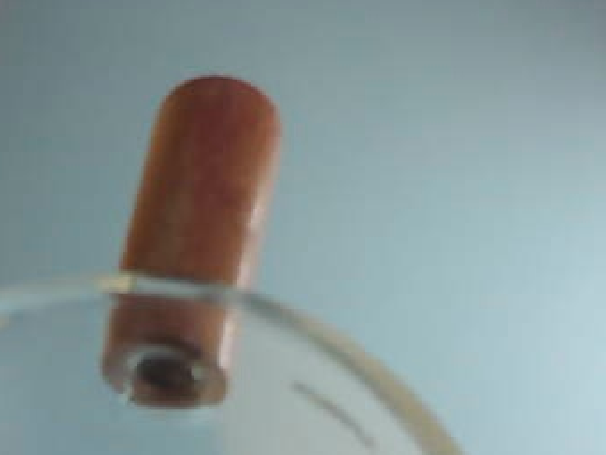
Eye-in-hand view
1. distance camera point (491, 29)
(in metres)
2.17 meters
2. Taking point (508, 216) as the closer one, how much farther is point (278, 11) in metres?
0.30 meters
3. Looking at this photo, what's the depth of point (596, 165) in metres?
1.97 meters
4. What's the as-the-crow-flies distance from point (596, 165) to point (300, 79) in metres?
0.74 meters
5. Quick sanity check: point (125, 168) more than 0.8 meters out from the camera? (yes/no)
yes
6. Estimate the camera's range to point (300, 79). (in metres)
2.11 meters
